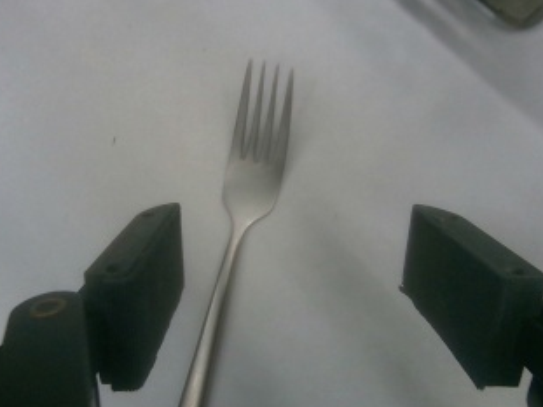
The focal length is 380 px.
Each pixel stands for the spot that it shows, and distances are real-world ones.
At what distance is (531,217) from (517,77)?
0.058m

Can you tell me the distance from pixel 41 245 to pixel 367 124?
0.503ft

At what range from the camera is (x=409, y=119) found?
160mm

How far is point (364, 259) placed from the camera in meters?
0.154

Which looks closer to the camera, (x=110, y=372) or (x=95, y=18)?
(x=110, y=372)

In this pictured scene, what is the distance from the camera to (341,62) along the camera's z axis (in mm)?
166

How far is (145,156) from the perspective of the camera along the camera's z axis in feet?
0.552

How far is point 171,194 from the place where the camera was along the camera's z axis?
0.540 ft

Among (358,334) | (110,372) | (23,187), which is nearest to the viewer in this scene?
(110,372)

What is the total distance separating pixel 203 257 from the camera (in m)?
0.160

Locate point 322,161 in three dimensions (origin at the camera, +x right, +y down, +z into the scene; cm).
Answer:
(2.1, -1.8, 16.1)

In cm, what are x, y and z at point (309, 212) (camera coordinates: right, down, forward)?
(1.6, 0.4, 15.8)

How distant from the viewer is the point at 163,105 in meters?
0.171

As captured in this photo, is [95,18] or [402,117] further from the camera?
[95,18]

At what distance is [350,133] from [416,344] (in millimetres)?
88

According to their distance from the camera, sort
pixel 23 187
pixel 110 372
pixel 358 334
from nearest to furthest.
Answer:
1. pixel 110 372
2. pixel 358 334
3. pixel 23 187

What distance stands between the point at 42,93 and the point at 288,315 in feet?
0.505

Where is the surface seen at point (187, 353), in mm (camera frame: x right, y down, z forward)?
(-34, 61, 154)

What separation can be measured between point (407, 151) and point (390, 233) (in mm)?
35

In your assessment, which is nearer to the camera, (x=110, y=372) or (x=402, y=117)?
(x=110, y=372)

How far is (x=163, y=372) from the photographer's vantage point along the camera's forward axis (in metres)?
0.154

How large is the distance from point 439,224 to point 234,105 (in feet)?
0.355

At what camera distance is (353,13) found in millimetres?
168
